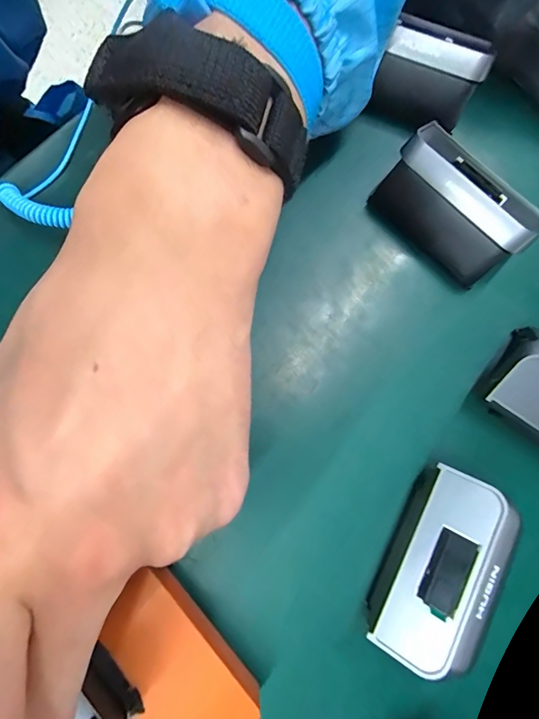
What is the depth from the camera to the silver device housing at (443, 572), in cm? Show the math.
Opposite edges: (480, 480), (405, 667)
Physical size parallel to the image plane: about 8.2 cm
Size in pixels = sqrt((480 - 405)^2 + (667 - 480)^2) = 201 px
Focal length: about 380 px
Depth = focal length * physical size / size in pixels = 380 * 8.2 / 201 = 15.5 cm
